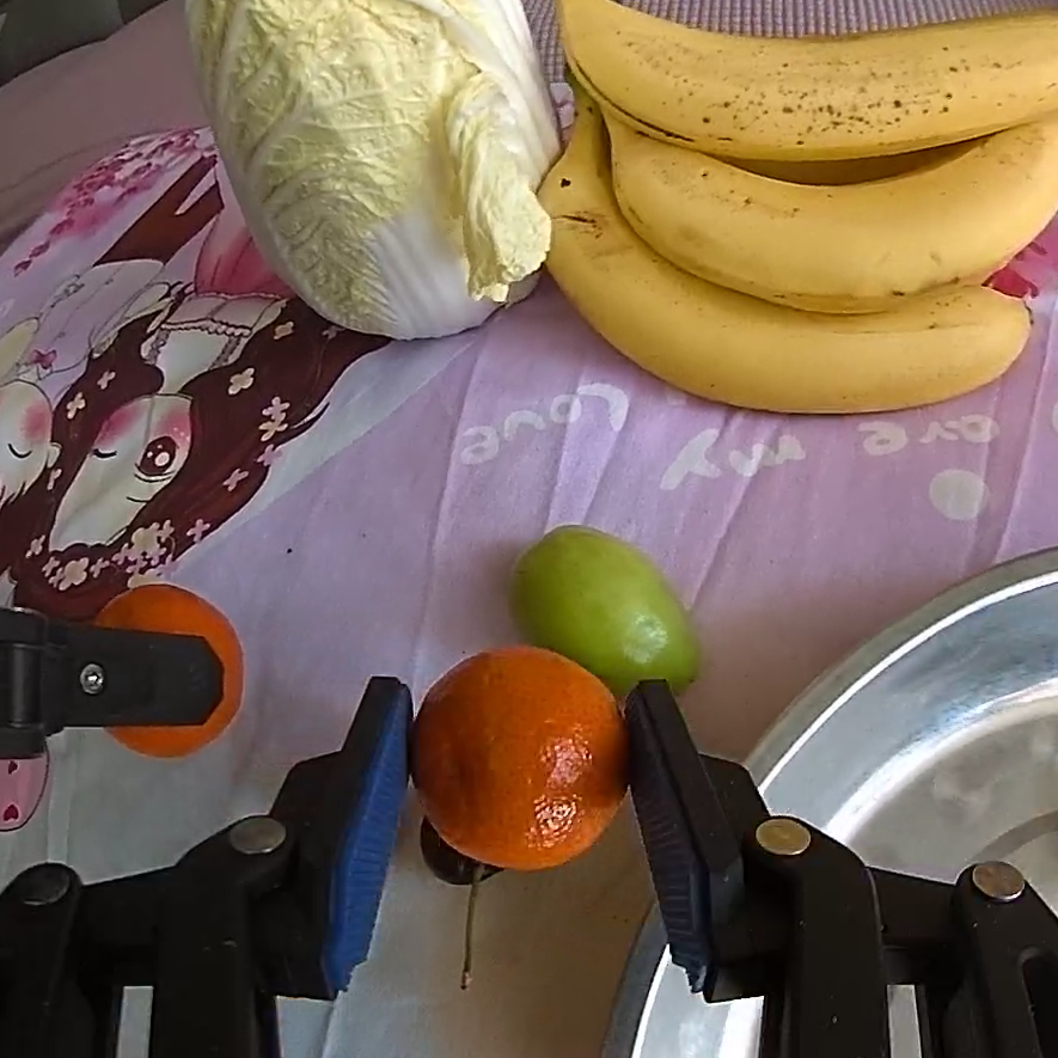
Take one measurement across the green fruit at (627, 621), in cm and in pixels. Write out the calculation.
Actual size ≈ 5.3 cm
Endpoints: (520, 557), (697, 663)
Apparent size = √((697 − 520)² + (663 − 557)²) = 206 px
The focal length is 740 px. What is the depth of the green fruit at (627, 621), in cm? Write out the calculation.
Distance = focal length × actual size ÷ apparent size = 740 × 5.3 ÷ 206 = 19.0 cm
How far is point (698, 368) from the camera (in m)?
0.220
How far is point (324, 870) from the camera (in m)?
0.075
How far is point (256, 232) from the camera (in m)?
0.237
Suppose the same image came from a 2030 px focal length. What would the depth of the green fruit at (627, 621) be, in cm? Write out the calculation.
Distance = focal length × actual size ÷ apparent size = 2030 × 5.3 ÷ 206 = 52.2 cm
